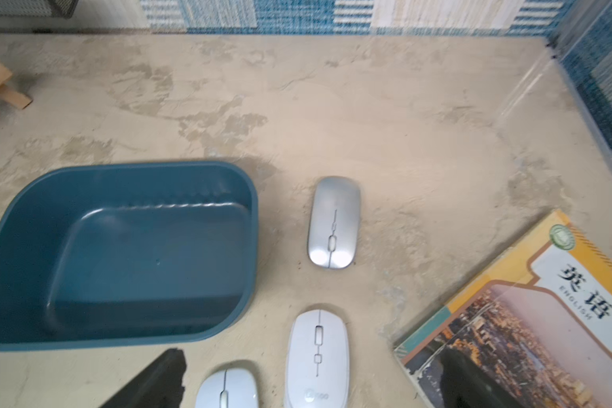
To center the gripper on the grey mouse at [334, 219], go left or right? right
In gripper terms, how much left/right and up/down until the tool tip points at the white mouse at [316, 397]? Use cm. No need to be exact. right: 0 cm; down: 15 cm
how far in front of the tool tip is the grey mouse at [334, 219], along the approach
Use cm. No need to be exact. 21 cm
Tell me how much farther the gripper must advance to line up with the white mouse at [316, 397]. Use cm. No need to be exact. 8 cm
